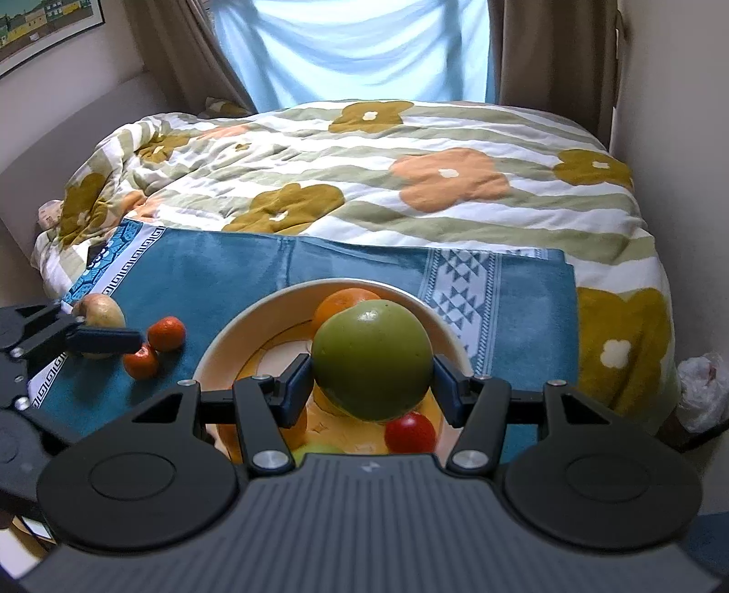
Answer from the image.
Is the camera closer to the point at (363, 23) than to the point at (347, 430)? No.
What's the range from the camera to the point at (439, 43)? I need it in inches. Answer in a sentence. Along the camera's viewing axis, the point at (439, 43) is 46.0 inches out.
How far back from the lens is the point at (271, 302)? I need it in inches. Answer in a sentence. From where the picture was taken, the point at (271, 302) is about 10.8 inches away.
